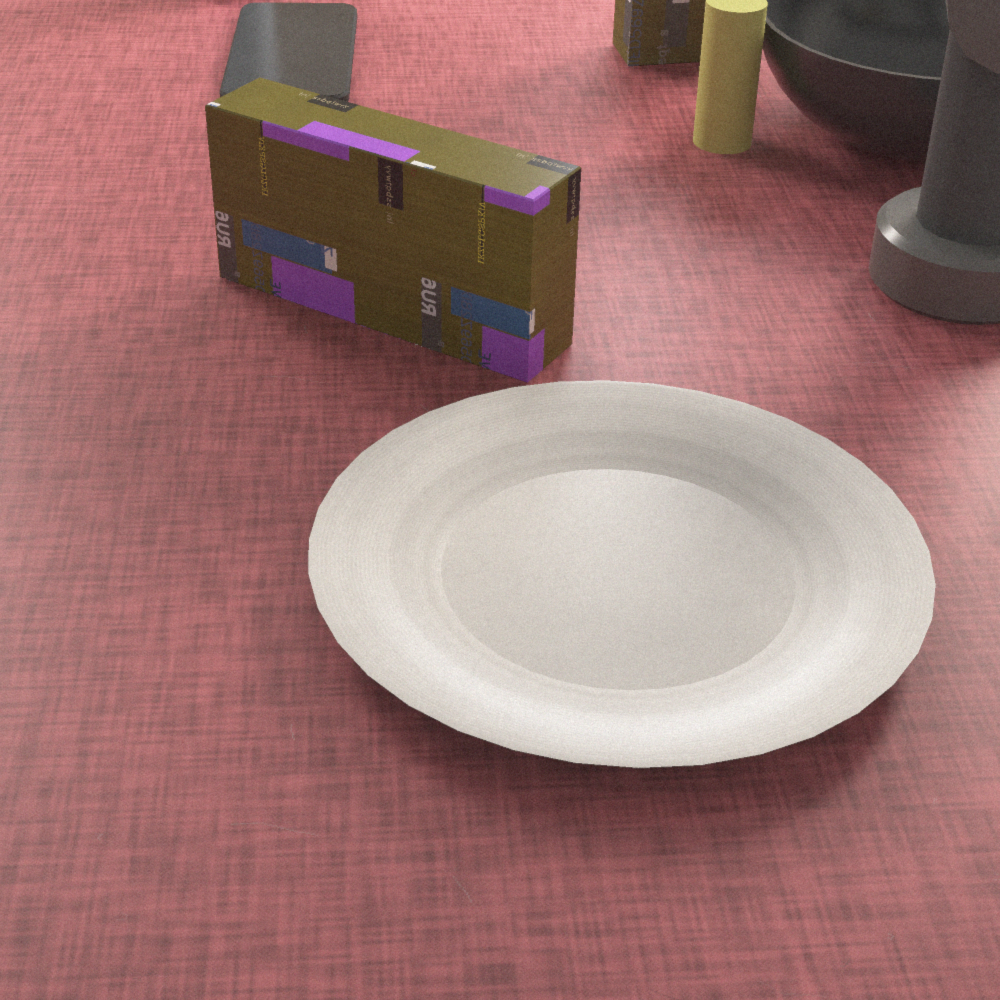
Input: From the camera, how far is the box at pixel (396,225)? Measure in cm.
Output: 77 cm
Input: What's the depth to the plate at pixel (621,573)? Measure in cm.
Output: 65 cm
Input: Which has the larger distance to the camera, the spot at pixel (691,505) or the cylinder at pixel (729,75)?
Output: The cylinder at pixel (729,75)
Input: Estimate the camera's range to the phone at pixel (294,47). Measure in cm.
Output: 108 cm
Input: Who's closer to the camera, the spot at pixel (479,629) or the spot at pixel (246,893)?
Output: The spot at pixel (246,893)
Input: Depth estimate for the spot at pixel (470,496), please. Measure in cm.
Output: 69 cm
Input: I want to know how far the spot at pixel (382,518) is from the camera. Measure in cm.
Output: 67 cm
